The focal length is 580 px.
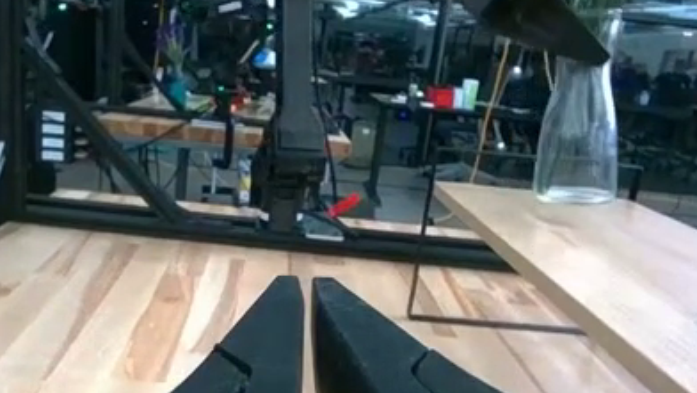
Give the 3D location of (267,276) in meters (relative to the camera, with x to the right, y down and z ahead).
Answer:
(-0.094, 0.092, 0.659)

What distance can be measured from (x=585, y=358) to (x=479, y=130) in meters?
3.60

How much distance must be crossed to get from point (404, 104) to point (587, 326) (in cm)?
386.0

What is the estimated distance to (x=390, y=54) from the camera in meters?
4.52

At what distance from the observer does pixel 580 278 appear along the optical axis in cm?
35.3

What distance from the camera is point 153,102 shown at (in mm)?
1990

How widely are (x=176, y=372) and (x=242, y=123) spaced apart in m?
1.37

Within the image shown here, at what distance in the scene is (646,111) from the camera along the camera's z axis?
4.89m

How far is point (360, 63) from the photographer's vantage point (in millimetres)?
4489

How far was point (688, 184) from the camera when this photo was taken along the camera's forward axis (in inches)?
173.97

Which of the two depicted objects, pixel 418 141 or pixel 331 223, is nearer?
pixel 331 223

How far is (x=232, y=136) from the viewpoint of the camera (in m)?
1.65

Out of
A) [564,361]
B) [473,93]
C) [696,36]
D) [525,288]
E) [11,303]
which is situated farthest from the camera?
[696,36]

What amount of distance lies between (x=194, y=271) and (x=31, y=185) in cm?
28.0

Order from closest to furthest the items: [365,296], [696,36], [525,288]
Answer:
1. [365,296]
2. [525,288]
3. [696,36]

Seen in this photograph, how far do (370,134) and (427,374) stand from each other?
417.6 centimetres

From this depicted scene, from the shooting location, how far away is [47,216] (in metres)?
0.71

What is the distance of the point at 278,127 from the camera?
0.73 m

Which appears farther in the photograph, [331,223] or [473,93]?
[473,93]

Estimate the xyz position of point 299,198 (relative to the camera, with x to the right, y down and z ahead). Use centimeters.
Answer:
(-6.6, 0.2, 76.1)

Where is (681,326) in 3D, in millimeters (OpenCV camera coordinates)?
(159, 63, 304)

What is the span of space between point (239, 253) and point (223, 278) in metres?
0.09

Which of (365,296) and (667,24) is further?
(667,24)
